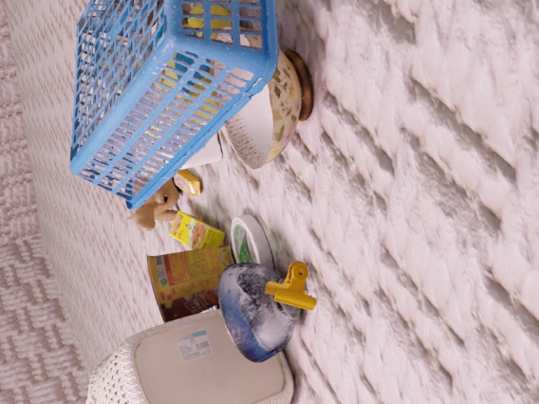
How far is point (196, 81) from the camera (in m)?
0.977
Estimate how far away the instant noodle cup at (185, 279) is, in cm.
114.8
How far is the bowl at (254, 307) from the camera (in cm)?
97.9
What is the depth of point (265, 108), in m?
0.818
